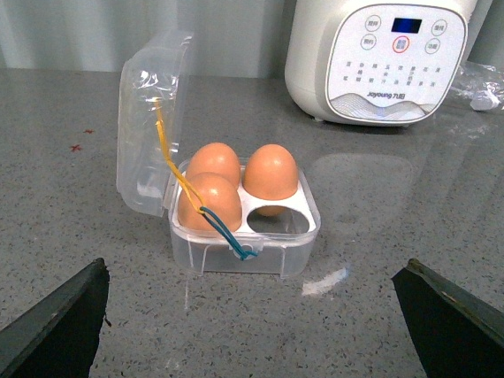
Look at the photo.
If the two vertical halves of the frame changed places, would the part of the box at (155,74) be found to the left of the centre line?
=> No
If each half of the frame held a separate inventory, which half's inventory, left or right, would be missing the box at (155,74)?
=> Right
